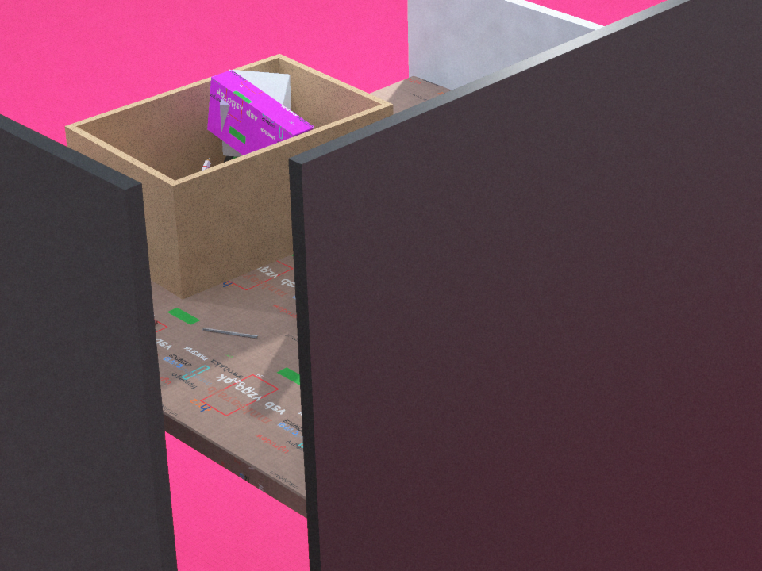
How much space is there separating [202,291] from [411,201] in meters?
0.599

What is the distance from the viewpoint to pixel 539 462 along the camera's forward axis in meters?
2.442

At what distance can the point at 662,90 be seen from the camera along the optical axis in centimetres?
235.4

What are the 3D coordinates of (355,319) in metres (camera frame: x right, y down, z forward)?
(-0.027, 0.037, 2.096)

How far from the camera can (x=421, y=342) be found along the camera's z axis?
218.9 cm

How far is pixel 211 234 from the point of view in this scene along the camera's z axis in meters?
2.591

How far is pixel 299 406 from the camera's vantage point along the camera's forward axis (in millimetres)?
2359

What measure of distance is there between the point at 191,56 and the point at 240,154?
109.10 inches

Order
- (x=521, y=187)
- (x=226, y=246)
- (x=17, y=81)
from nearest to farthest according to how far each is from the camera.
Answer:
(x=521, y=187), (x=226, y=246), (x=17, y=81)

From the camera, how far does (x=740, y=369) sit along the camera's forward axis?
2721 millimetres

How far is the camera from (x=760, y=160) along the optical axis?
2567mm

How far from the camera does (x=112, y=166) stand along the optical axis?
2.625 meters

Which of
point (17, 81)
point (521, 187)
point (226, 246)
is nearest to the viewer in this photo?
point (521, 187)

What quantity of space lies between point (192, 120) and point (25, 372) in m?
0.823

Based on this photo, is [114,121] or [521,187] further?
[114,121]

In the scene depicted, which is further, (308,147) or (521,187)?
(308,147)

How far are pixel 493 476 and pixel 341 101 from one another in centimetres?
68.5

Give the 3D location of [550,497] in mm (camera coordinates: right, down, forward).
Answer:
(218, 273, 2488)

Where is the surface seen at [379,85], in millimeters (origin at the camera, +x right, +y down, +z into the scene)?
(-5, -549, 5293)

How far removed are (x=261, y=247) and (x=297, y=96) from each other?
0.325 metres

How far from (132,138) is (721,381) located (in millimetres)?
902

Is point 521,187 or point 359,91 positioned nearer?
point 521,187

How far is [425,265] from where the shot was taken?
2148 millimetres
